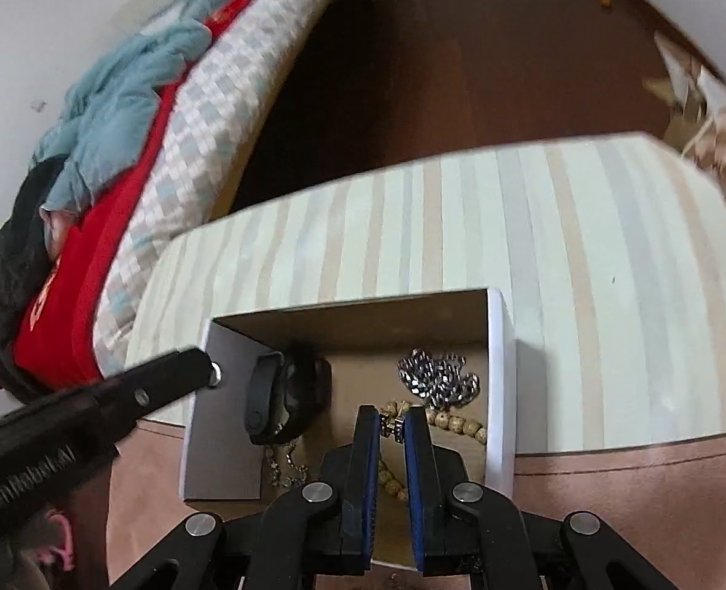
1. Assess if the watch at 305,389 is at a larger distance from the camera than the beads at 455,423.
Yep
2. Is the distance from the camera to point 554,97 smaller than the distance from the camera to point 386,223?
Nope
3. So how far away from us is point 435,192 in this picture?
Roughly 10.7 inches from the viewpoint.
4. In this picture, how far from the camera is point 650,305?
It's 6.6 inches away.
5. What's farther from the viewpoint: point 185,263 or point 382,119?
It would be point 382,119.
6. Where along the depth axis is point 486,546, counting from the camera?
Depth: 2.2 inches.
